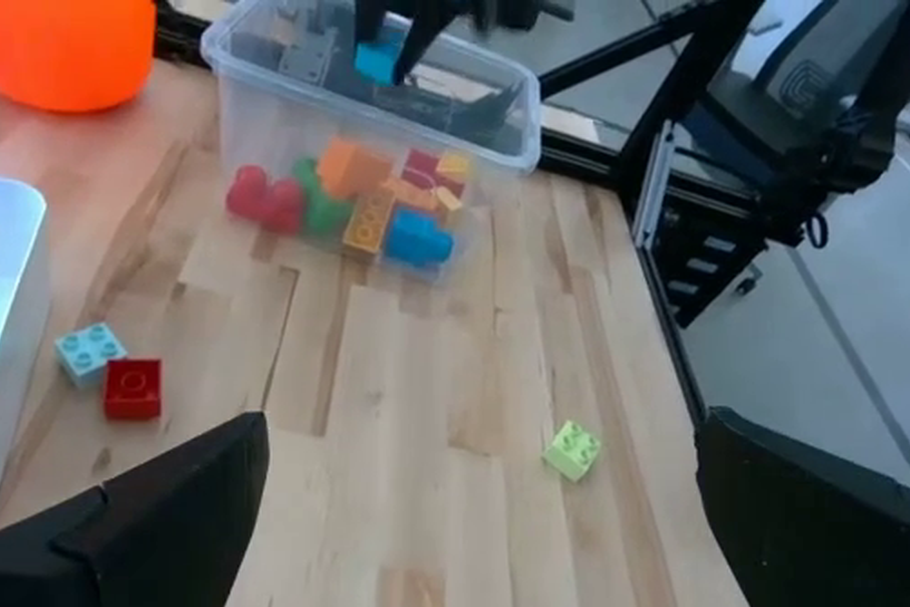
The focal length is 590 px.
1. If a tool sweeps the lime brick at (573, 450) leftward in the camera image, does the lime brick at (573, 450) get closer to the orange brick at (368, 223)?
yes
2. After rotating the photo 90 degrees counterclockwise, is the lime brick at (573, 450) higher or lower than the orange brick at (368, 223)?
higher
